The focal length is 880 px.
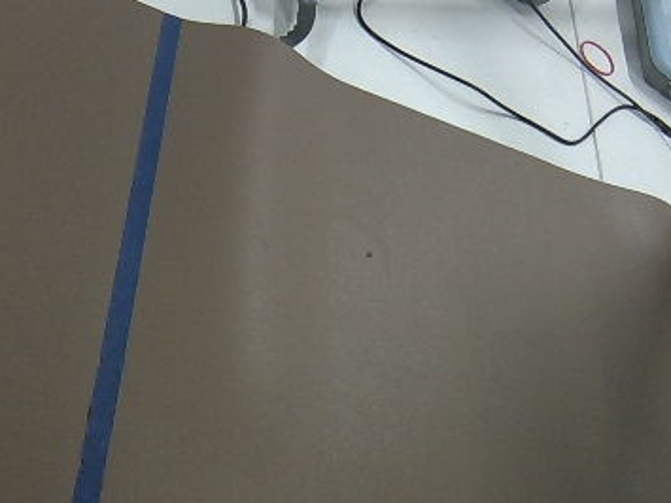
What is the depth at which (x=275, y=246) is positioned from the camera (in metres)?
0.432

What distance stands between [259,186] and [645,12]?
24.96 inches

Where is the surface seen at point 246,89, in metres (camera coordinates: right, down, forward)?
(-0.048, -0.086, 0.479)

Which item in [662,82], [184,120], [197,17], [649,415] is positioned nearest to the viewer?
[184,120]

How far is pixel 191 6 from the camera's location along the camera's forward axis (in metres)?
0.653

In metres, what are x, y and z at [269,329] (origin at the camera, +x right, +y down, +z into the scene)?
(-0.031, 0.036, 0.404)

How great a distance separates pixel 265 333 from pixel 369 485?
0.083m

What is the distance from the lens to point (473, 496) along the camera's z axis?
407 mm

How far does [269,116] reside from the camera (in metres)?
0.476

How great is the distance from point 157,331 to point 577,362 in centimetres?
23.9

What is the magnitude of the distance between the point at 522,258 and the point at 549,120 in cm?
31.5

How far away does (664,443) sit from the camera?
485 mm

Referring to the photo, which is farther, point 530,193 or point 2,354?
point 530,193

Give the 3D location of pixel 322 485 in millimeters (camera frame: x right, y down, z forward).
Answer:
(-6, 101, 374)

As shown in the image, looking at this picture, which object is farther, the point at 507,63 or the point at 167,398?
the point at 507,63

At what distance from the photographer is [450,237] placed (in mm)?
493

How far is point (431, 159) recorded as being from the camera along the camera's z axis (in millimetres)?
520

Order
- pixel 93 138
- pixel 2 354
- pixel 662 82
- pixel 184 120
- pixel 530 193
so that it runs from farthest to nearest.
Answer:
1. pixel 662 82
2. pixel 530 193
3. pixel 184 120
4. pixel 93 138
5. pixel 2 354

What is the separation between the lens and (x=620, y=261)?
21.72 inches

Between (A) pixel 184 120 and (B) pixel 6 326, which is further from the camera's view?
(A) pixel 184 120

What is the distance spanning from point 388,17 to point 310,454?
0.475 metres

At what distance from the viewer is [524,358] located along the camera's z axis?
470 mm

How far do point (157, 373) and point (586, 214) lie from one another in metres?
0.313
